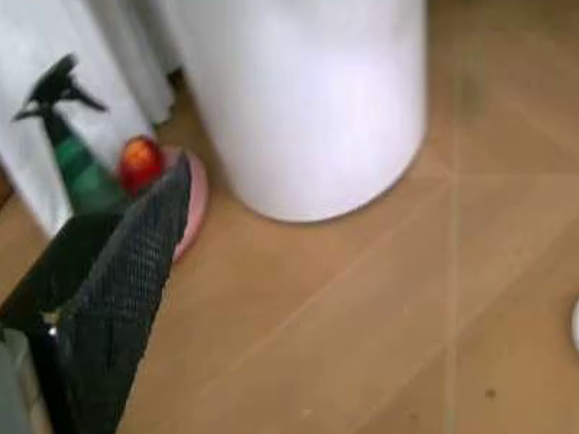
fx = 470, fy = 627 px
Out of pixel (165,213) and pixel (178,323), which is closer in?
Pixel (165,213).
Out of pixel (212,316) and pixel (469,295), which is closer in?
Pixel (469,295).
Out of pixel (462,224) and pixel (204,12), which is closer in?
Pixel (204,12).
What's the depth to pixel (530,198)? Round it. Say it as you would aloud.
Sixty-one centimetres.
